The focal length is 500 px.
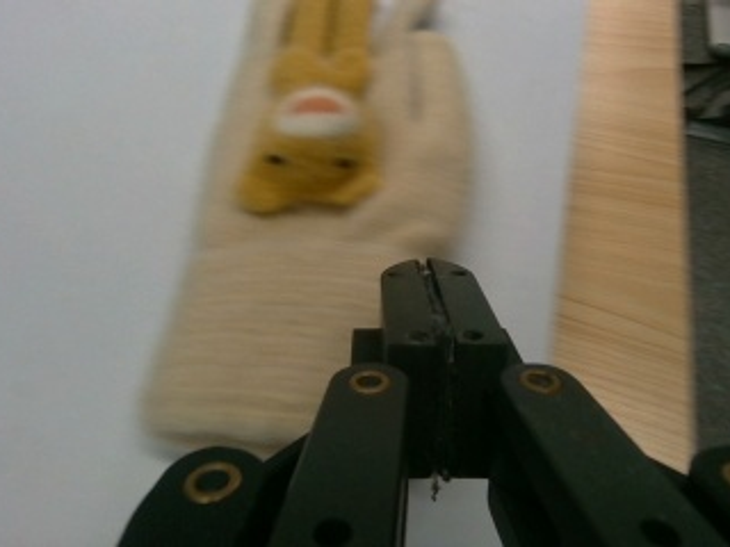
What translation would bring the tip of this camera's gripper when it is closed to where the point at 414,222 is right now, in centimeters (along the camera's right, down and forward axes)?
(0.4, -2.5, 4.7)

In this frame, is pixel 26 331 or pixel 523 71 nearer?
pixel 26 331

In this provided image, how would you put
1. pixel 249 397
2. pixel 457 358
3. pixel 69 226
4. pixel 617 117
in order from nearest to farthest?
pixel 457 358
pixel 249 397
pixel 69 226
pixel 617 117

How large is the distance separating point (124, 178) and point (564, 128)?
0.560 feet

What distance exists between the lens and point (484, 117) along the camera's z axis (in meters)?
0.20

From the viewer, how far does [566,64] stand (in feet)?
0.74

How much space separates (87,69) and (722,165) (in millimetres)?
1174

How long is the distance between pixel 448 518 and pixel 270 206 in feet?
0.35

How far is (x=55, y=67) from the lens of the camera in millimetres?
207

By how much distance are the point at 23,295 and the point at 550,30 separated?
24.7cm

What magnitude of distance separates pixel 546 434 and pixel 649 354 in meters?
0.12

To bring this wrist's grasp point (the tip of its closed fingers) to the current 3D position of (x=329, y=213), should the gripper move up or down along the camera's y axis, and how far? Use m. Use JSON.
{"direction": "up", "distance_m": 0.028}

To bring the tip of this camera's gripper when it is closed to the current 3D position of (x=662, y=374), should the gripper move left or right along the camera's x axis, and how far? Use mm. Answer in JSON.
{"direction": "right", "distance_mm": 84}

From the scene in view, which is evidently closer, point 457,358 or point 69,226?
point 457,358

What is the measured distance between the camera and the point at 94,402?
0.14 m

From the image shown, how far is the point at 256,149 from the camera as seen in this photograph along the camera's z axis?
16.6cm

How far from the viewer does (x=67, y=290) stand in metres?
0.15

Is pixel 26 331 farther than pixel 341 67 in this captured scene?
No

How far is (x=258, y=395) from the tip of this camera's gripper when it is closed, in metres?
0.05

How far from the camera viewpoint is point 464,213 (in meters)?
0.18

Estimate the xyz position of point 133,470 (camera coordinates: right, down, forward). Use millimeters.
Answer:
(-60, 51, 128)

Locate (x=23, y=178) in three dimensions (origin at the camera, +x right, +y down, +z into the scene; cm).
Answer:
(-11.9, -3.3, 17.6)

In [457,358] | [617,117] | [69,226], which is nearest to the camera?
[457,358]

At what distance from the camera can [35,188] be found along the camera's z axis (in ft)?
0.57

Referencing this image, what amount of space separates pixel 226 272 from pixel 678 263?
0.522ft

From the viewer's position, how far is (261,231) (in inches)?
6.29

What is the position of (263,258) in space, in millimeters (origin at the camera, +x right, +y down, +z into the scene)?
(-31, -5, 154)
